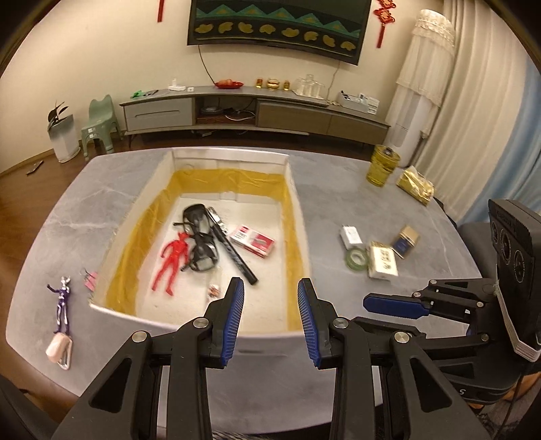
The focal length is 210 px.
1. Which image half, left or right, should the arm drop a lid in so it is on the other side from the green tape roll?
left
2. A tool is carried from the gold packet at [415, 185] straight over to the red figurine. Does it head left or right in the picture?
left
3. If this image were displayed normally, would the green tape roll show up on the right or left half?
right
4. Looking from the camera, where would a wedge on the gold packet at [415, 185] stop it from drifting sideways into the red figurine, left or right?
left
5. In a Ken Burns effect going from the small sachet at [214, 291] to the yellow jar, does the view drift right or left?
right
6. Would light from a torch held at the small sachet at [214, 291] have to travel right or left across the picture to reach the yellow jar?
right
